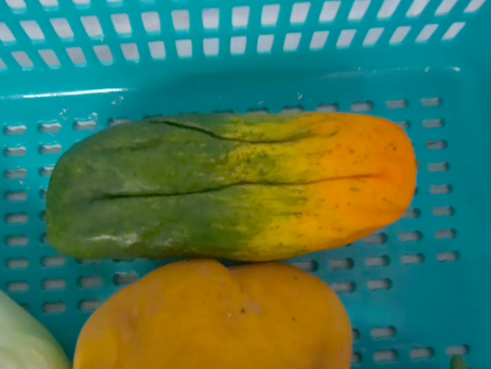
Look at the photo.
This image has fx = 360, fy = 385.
the green-to-orange papaya at [254, 186] len (cm)	12.3
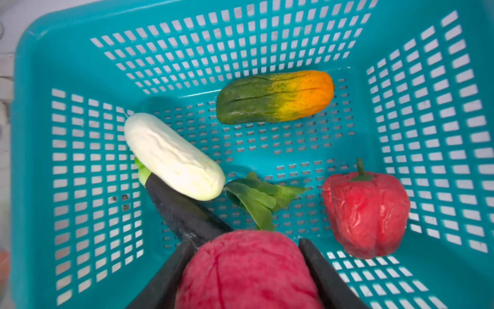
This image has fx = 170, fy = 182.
the green-orange fruit at [282, 97] len (cm)	12.3
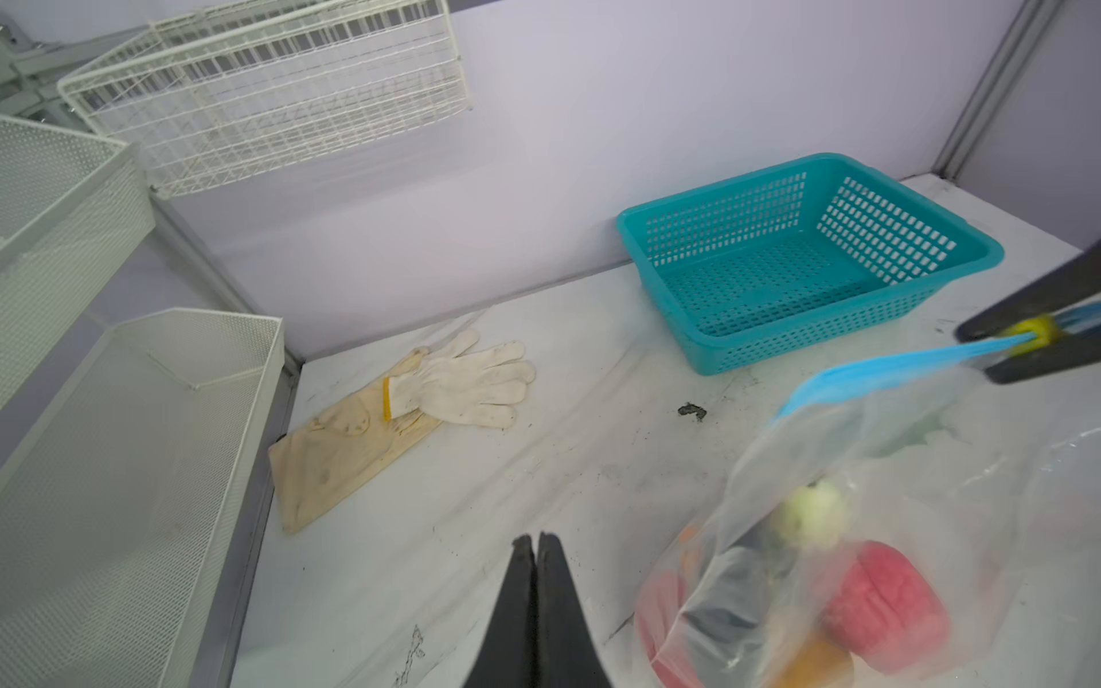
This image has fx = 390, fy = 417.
the teal basket at [785, 256] len (cm)	36.0
